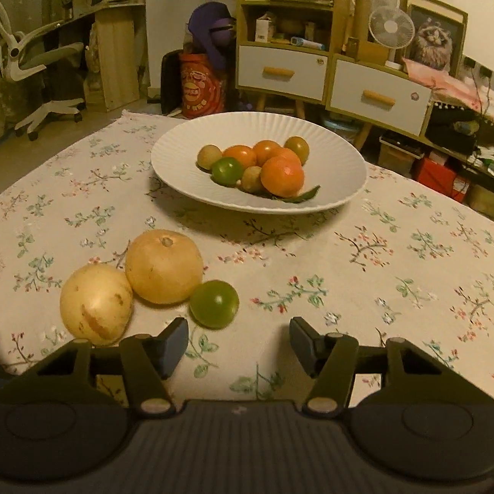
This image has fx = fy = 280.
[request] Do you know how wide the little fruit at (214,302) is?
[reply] Around 29 millimeters.
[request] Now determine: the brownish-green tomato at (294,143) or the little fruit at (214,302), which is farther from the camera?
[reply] The brownish-green tomato.
